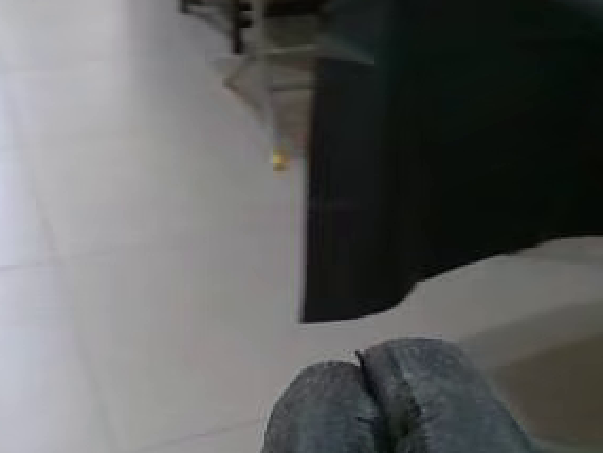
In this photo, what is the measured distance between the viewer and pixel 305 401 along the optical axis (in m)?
0.082

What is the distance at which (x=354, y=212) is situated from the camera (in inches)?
40.71

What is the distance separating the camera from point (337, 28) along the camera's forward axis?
95.9 centimetres

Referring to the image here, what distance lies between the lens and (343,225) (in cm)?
104.7

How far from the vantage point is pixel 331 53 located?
3.190 ft

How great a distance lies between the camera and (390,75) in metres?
0.943
